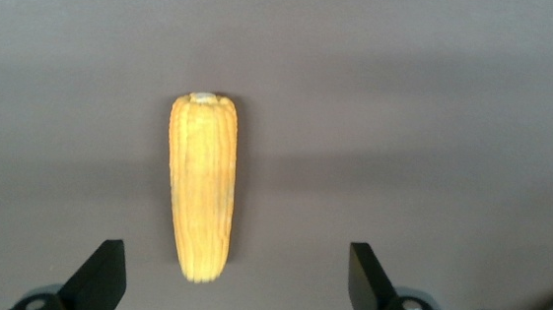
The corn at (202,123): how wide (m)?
around 0.046 meters

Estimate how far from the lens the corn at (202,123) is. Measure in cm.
around 27.2 centimeters

